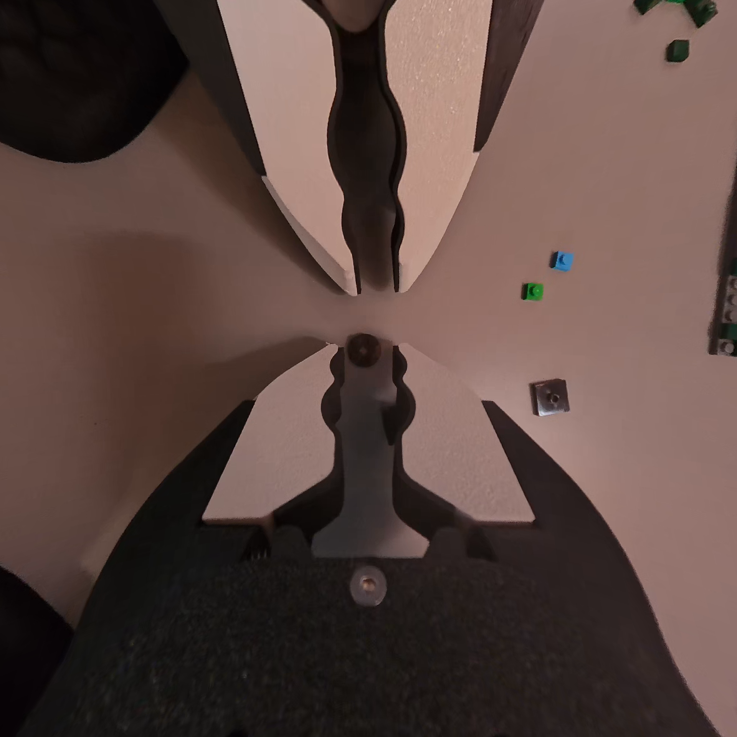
z offset pixel column 22, row 114 from pixel column 475, row 49 = 43 millimetres
pixel column 28, row 564 → pixel column 475, row 49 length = 261 millimetres
true distance pixel column 248, row 318 to pixel column 451, row 344 = 99 millimetres
lens-to-pixel column 248, row 318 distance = 146 millimetres
farther target (pixel column 39, row 30, pixel column 28, row 564) = pixel column 28, row 564
line length pixel column 22, row 114 to pixel column 390, row 390 = 187 millimetres
